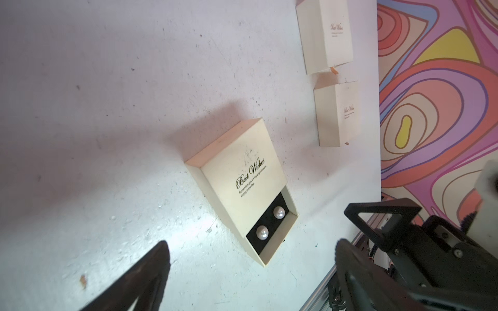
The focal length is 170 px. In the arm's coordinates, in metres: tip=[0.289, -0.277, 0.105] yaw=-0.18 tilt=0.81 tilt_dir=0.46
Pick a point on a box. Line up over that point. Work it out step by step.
Box: at (322, 15)
Spot straight below the gripper: (187, 208)
Gap right in the image ~ 0.170 m
Gap up in the image ~ 0.220 m
Image right, in the arm's axes = (cos(yaw), sin(yaw)) = (cos(-0.18), sin(-0.18)) = (0.984, -0.179)
Image up, in the arm's axes = (-sin(yaw), cos(yaw)) = (0.179, 0.984)
Move = gap right * image right + gap up * image up = 0.170 * (0.984, -0.179) + 0.220 * (0.179, 0.984) = (0.207, 0.186) m
Target = tip + move = (0.289, -0.277) + (0.207, 0.186) = (0.496, -0.091) m
Length of the move = sqrt(0.207**2 + 0.186**2) = 0.278 m
Lined up before the move (within 0.02 m)? 0.278 >= 0.02, so no
